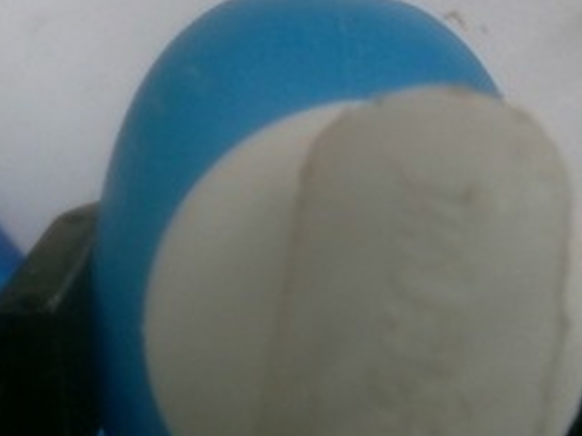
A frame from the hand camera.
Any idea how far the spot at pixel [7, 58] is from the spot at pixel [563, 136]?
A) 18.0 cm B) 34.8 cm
B) 34.8 cm
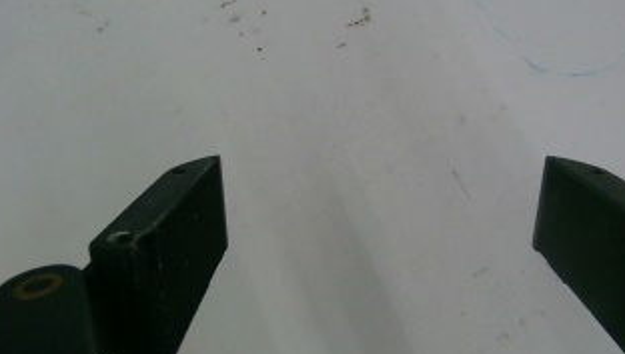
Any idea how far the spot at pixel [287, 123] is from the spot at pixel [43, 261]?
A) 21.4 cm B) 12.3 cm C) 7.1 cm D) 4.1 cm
B) 12.3 cm
